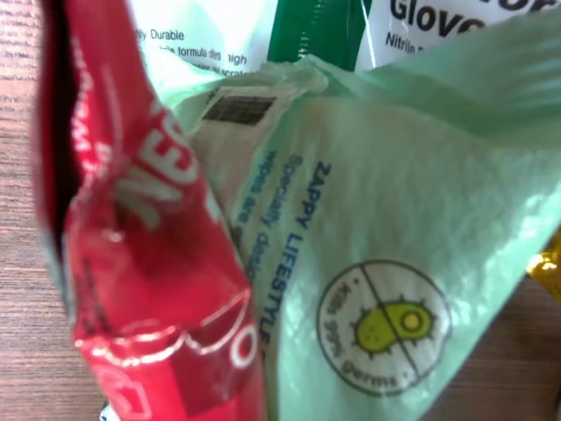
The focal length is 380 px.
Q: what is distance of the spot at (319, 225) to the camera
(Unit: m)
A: 0.066 m.
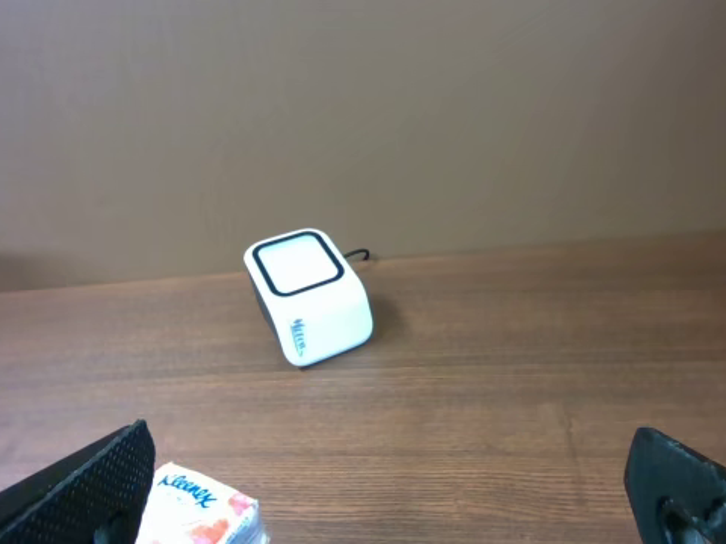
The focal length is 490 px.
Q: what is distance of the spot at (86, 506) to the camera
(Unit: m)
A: 0.077 m.
